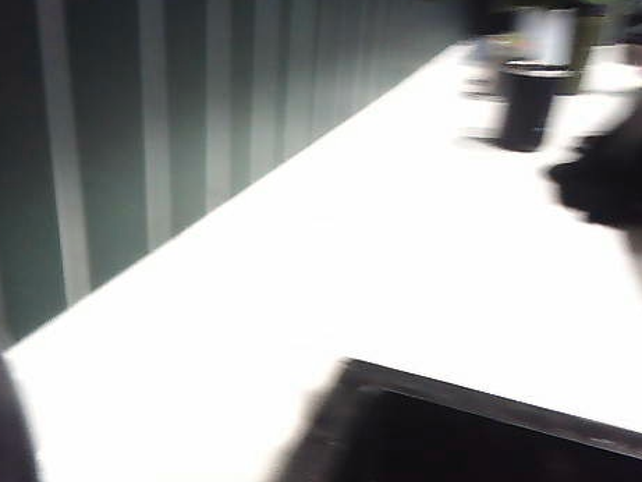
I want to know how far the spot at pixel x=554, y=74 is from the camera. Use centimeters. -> About 84.9 centimeters.
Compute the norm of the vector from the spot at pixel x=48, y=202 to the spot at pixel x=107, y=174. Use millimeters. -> Estimated: 46 millimeters.
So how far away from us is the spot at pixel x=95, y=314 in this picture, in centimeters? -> I'd estimate 33.7 centimeters.
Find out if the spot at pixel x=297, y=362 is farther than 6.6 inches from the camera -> yes
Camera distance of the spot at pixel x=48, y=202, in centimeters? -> I'd say 29.3 centimeters.
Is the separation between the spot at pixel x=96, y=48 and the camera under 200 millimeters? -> no
